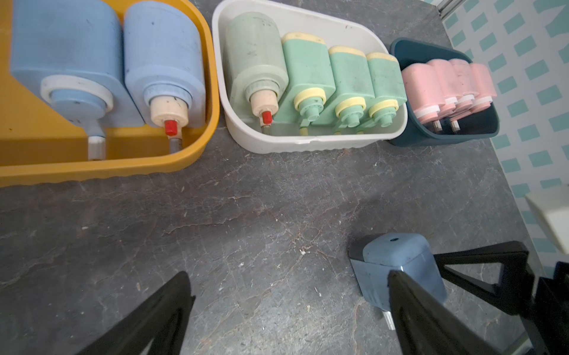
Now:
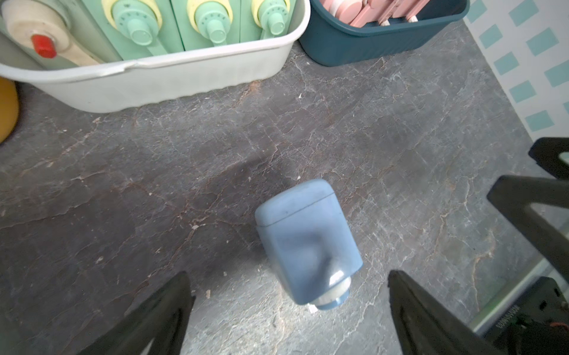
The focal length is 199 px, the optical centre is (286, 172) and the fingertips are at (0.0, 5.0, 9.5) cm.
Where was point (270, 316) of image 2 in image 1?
[348, 337]
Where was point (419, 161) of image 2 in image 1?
[451, 232]
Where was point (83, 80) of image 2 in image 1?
[284, 144]
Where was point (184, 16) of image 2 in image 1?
[332, 106]
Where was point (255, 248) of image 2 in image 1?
[340, 279]
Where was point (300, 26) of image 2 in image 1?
[401, 127]
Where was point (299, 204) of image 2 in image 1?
[415, 253]
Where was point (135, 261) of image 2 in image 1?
[264, 271]
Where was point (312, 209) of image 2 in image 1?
[420, 258]
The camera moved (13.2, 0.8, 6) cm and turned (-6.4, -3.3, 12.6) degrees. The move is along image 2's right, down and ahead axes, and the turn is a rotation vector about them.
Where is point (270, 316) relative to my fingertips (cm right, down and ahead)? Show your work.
In image 1: (348, 337)
Lens distortion: small
With the camera's turn undone = (348, 337) rotated by (6.4, 3.3, -12.6) degrees = (386, 289)
Disparity in x = 386 - 270 = 116 px
Pixels from centre = 386 - 286 = 100 px
Depth = (focal length * move right - pixels from centre * move ahead) / disparity = (199 * 13.2 - 100 * 6) / 116 = (2626.8 - 600) / 116 = 2026.8 / 116 = 17.5 cm
Right of the camera ~ -1.4 cm
Down from the camera ~ 12.0 cm
From the fingertips = (right, down, depth) - fingertips = (-1.4, 12.0, 17.5) - (0.0, 5.0, 9.5) = (-1.4, 7.0, 8.0) cm
Would the fingertips close on that exact spot? no
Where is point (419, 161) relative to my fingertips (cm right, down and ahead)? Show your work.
In image 1: (451, 232)
Lens distortion: small
With the camera's turn undone = (451, 232) rotated by (6.4, 3.3, -12.6) degrees = (475, 172)
Disparity in x = 475 - 419 = 56 px
Pixels from centre = 475 - 286 = 189 px
Depth = (focal length * move right - pixels from centre * move ahead) / disparity = (199 * 13.2 - 189 * 6) / 56 = (2626.8 - 1134) / 56 = 1492.8 / 56 = 26.7 cm
Right of the camera = (x - centre x) * depth / focal length = (419 - 286) * 26.7 / 199 = 17.8 cm
Down from the camera = (y - centre y) * depth / focal length = (161 - 172) * 26.7 / 199 = -1.5 cm
From the fingertips = (right, down, depth) - fingertips = (17.8, -1.5, 26.7) - (0.0, 5.0, 9.5) = (17.8, -6.5, 17.2) cm
Would the fingertips close on that exact spot? no
